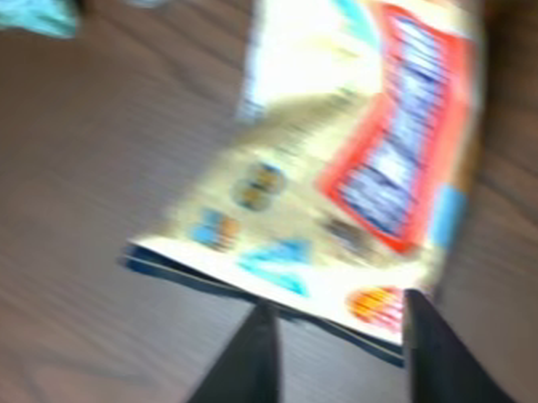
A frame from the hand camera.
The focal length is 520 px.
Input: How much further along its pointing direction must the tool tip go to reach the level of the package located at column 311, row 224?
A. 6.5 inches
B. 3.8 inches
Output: B.
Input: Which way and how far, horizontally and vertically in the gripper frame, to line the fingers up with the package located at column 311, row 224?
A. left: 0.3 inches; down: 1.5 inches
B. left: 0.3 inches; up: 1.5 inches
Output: A.
